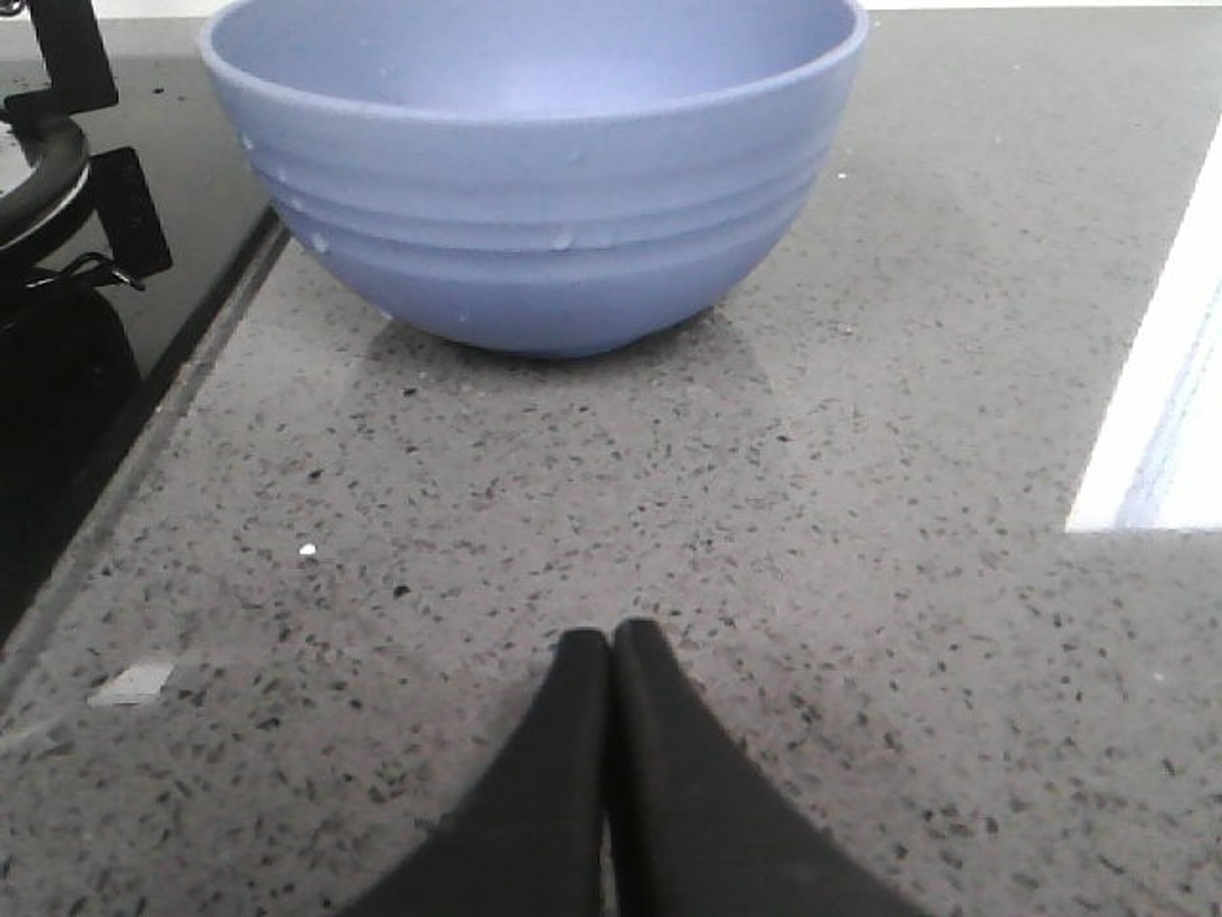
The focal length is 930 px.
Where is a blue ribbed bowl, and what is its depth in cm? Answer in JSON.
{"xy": [539, 161], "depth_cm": 16.3}
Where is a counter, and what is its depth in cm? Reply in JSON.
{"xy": [575, 554], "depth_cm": 18.0}
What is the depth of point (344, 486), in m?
0.196
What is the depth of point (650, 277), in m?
0.188
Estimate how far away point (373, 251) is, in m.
0.188
